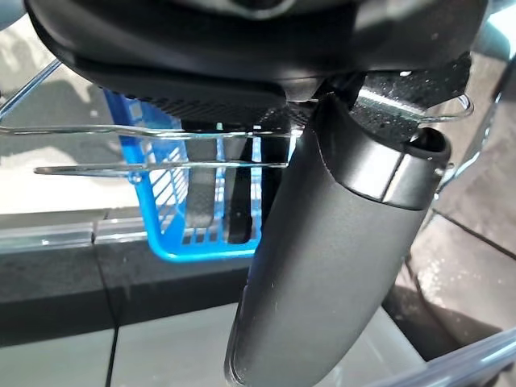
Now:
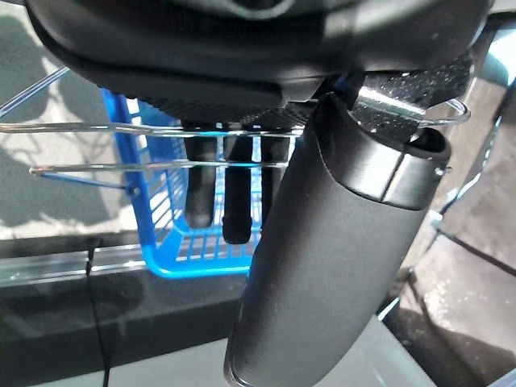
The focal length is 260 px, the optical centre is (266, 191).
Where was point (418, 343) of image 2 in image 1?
[411, 319]
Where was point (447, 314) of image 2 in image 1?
[439, 292]
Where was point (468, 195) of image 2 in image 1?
[465, 174]
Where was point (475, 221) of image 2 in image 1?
[469, 200]
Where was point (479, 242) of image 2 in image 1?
[470, 221]
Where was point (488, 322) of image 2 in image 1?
[479, 300]
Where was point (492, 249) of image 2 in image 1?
[482, 228]
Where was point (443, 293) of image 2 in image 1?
[436, 271]
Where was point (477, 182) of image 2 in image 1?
[475, 161]
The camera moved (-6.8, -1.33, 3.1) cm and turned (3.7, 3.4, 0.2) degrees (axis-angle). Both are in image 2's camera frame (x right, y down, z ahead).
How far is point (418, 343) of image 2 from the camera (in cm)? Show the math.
Same point in image 1: (411, 319)
Lens distortion: small
Corrected for the turn = (411, 319) rotated by (-3.7, -3.4, -0.2) degrees = (396, 336)
Shift in x = 396 − 418 = -22 px
Pixels from centre = 396 − 266 = 130 px
Depth = (focal length × move right − pixels from centre × move ahead) / shift = (260 × (-6.8) − 130 × 3.1) / (-22) = (-1768 − 403) / (-22) = -2171 / (-22) = 98.7 cm
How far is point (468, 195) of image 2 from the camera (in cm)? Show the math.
Same point in image 1: (465, 174)
Lens distortion: small
Corrected for the turn = (465, 174) rotated by (-3.7, -3.4, -0.2) degrees = (441, 191)
Shift in x = 441 − 468 = -27 px
Pixels from centre = 441 − 266 = 175 px
Depth = (focal length × move right − pixels from centre × move ahead) / shift = (260 × (-6.8) − 175 × 3.1) / (-27) = (-1768 − 542.5) / (-27) = -2310.5 / (-27) = 85.6 cm
